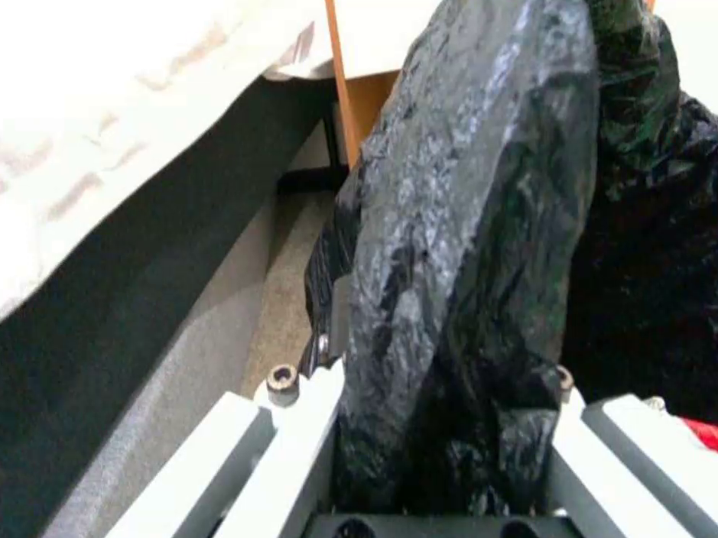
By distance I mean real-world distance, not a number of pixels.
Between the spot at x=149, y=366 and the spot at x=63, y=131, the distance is 16.6 cm.
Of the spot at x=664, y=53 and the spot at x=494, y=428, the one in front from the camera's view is the spot at x=494, y=428.
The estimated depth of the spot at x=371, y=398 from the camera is 7.3 cm.
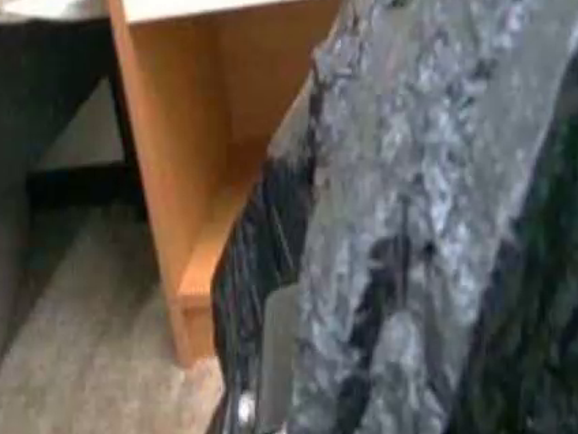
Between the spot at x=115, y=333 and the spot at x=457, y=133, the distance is 72.0 cm.
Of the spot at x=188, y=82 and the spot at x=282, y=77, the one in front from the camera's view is the spot at x=188, y=82.
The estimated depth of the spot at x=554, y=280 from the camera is 6.2 cm.
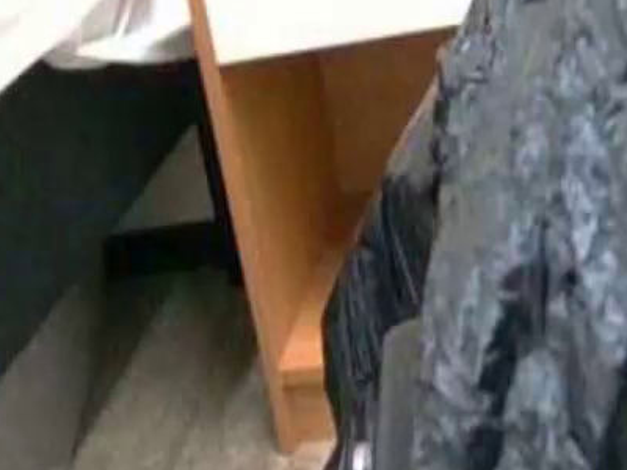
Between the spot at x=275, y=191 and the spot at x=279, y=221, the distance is 2.1 cm.
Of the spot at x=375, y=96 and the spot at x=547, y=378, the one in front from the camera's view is the spot at x=547, y=378.
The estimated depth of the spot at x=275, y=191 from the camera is 68.4 cm.
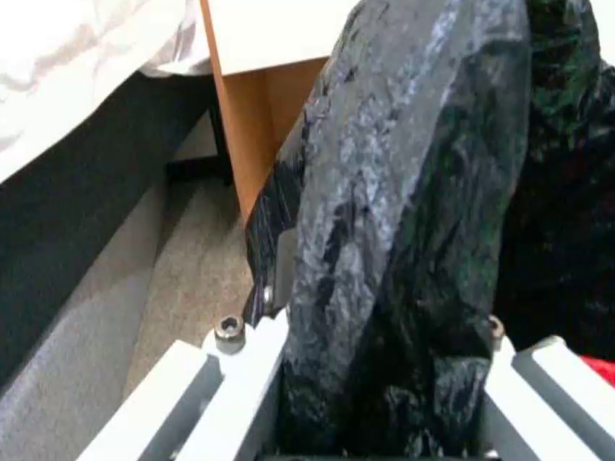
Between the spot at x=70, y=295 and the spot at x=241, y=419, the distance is 39.4 cm.
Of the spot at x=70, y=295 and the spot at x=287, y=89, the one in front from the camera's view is the spot at x=70, y=295.
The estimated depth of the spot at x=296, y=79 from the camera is 84.8 cm.
